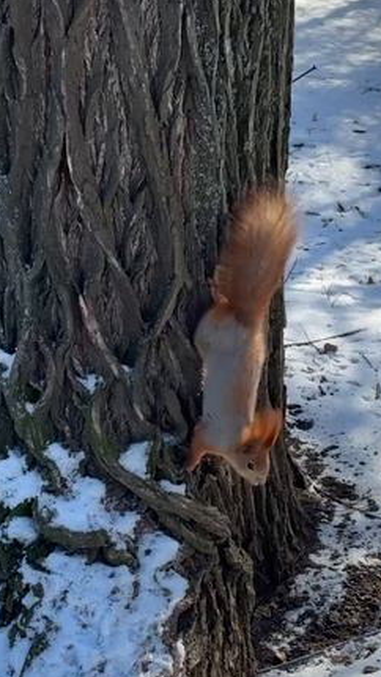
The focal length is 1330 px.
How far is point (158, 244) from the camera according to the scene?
3.03 metres

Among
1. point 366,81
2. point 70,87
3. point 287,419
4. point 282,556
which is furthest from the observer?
point 366,81

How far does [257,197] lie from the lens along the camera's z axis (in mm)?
3196

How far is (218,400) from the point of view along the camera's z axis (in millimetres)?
3129

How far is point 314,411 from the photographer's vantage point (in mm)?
4685

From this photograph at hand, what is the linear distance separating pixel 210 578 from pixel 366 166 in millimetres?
4513

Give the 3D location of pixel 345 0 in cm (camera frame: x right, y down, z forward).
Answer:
(116, -252, 1003)

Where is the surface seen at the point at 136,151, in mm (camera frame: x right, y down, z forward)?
(-119, -409, 2929)

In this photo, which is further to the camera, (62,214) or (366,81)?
(366,81)

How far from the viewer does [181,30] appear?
289 centimetres

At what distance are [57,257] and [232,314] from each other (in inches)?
16.9

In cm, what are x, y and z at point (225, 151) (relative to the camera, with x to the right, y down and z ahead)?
(8, -44, 313)

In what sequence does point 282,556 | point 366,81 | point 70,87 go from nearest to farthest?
point 70,87
point 282,556
point 366,81

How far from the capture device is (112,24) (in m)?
2.83

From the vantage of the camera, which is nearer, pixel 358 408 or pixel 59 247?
pixel 59 247

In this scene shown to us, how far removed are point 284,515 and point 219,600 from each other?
0.63 metres

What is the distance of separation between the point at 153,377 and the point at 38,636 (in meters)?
0.66

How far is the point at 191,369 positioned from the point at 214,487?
13.2 inches

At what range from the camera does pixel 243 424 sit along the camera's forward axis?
10.2ft

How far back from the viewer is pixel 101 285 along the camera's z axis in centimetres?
301

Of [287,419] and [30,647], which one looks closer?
[30,647]

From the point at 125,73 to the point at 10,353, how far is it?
722mm

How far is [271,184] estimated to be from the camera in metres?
3.35
